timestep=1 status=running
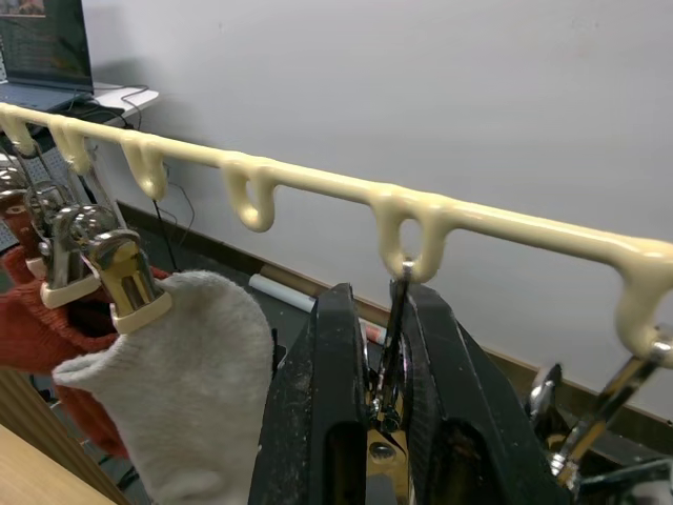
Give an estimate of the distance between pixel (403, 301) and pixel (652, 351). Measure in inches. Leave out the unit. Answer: 1.9
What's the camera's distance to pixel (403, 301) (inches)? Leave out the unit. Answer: 3.4
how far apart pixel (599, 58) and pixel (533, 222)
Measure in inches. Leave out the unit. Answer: 27.8
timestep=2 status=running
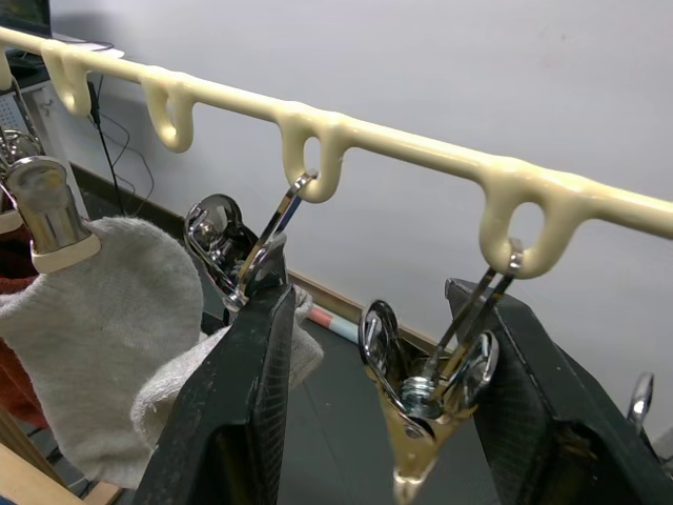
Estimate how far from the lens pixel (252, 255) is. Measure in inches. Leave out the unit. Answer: 3.8
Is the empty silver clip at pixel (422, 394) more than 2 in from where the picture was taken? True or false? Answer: true
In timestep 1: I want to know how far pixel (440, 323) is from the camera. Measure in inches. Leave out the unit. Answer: 3.1
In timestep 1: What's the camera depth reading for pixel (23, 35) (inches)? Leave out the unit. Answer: 39.0
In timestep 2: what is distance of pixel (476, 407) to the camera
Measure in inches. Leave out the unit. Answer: 3.0
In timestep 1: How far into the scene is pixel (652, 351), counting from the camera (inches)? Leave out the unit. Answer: 3.1
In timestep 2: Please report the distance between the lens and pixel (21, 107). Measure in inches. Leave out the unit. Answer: 31.7
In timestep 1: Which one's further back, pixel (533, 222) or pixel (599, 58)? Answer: pixel (599, 58)
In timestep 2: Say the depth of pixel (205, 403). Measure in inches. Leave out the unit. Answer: 2.4
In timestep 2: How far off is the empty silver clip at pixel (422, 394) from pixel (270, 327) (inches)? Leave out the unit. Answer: 1.3
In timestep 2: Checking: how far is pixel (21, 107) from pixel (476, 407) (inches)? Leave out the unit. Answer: 40.4
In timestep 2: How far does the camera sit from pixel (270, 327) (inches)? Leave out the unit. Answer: 3.0
